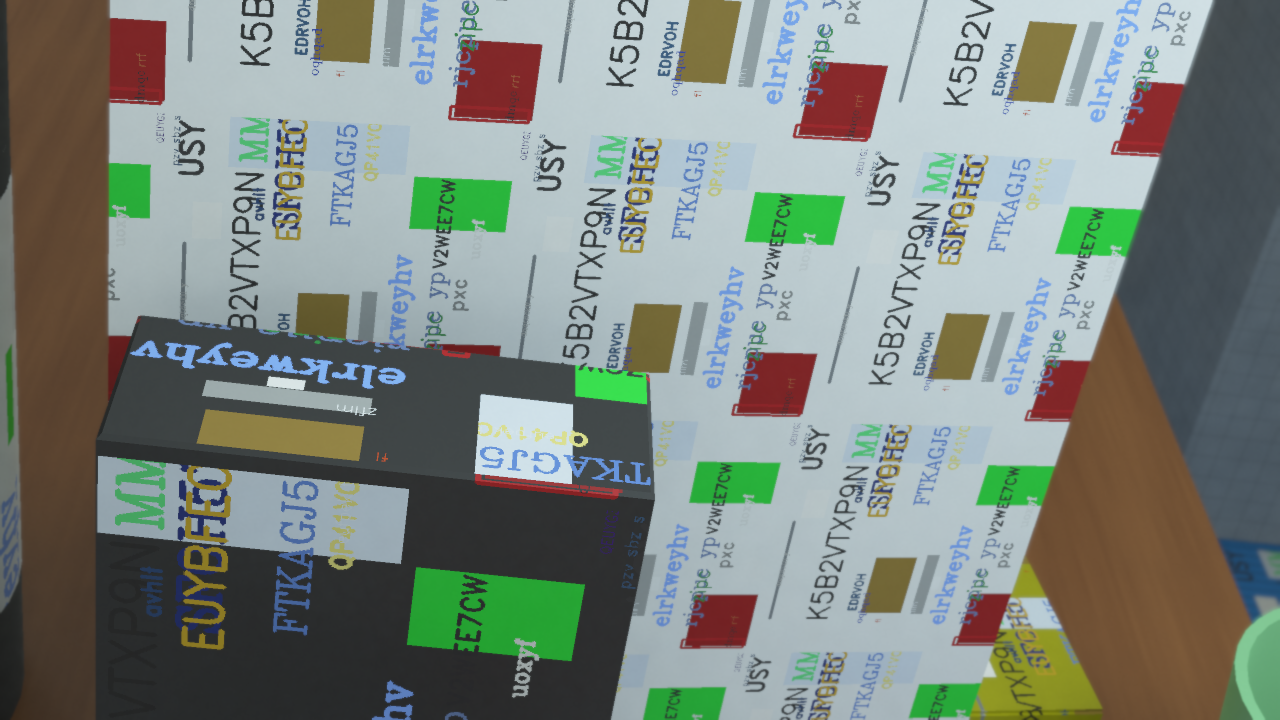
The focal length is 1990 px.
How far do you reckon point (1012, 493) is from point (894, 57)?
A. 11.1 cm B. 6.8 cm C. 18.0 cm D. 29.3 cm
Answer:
A.
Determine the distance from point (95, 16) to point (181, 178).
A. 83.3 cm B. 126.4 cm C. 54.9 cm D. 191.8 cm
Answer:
C.
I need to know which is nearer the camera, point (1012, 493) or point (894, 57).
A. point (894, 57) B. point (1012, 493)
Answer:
A.
